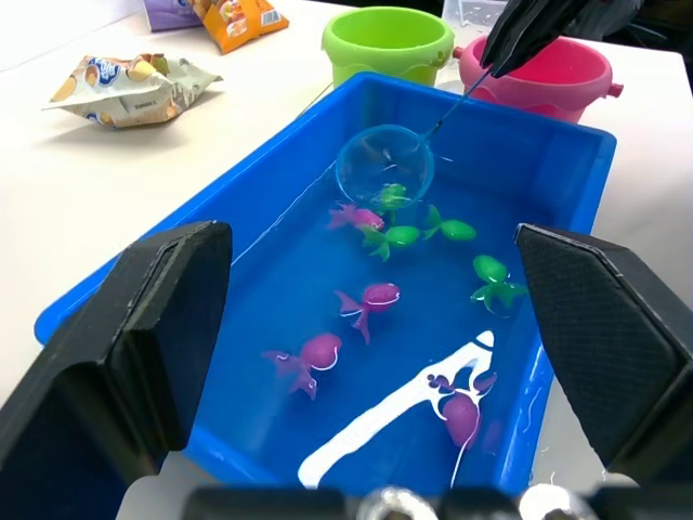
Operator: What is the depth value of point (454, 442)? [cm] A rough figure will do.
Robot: 20 cm
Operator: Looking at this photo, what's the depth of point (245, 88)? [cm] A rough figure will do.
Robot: 50 cm
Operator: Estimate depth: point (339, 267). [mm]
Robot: 281 mm
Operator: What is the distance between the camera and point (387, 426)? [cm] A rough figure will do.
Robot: 21 cm
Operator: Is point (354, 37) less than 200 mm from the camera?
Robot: No
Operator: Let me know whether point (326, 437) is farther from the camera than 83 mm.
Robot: Yes
